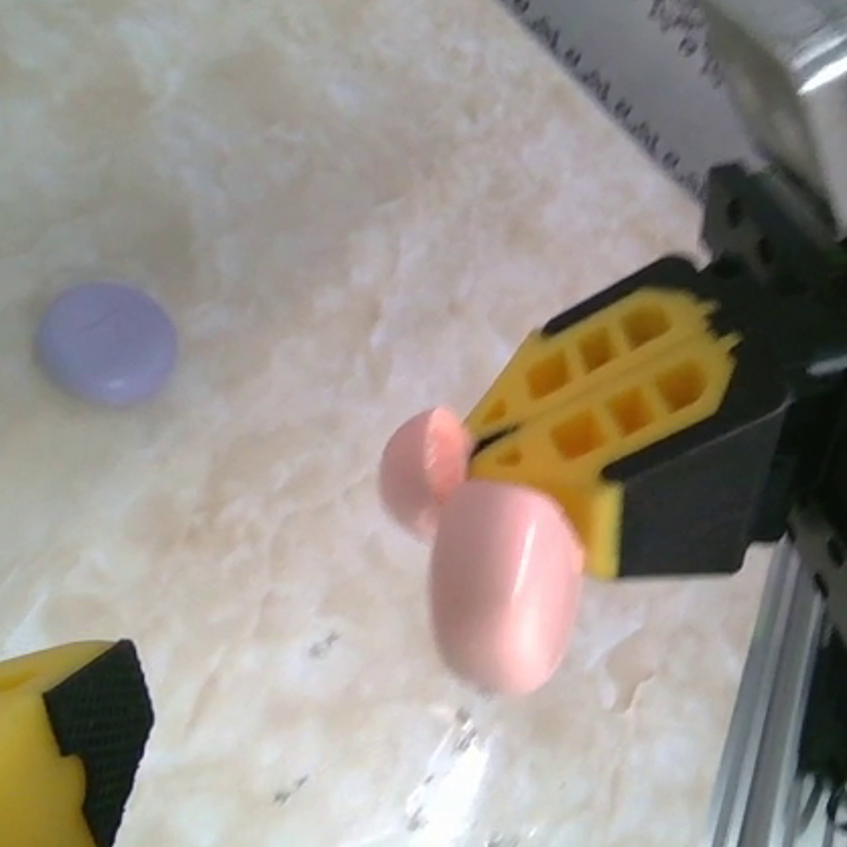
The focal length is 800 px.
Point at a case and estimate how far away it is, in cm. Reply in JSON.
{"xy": [506, 583], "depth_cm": 13.6}
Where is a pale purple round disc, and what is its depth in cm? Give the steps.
Position in the image: (108, 342)
Edge pixels: (81, 396), (135, 287)
Span in pixels = sqrt((135 - 81)**2 + (396 - 287)**2) = 122 px
Actual span ~ 4.8 cm
Depth = focal length * actual span / span in pixels = 800 * 4.8 / 122 = 31.5 cm
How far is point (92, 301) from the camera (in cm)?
30.3
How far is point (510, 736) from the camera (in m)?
0.35
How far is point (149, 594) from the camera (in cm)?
29.4
